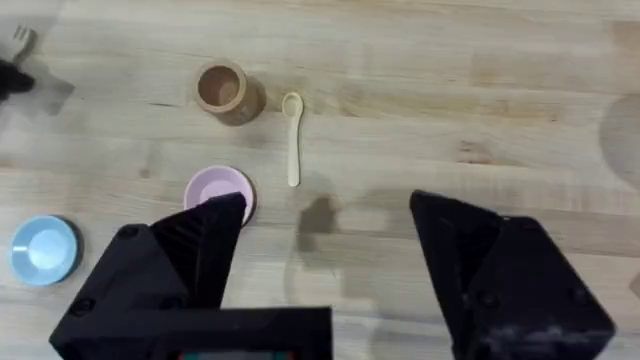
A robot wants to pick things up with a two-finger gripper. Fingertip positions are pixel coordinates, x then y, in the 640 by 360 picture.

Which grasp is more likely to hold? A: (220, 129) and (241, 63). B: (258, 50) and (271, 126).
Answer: A

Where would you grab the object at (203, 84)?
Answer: [[201, 120], [255, 72]]

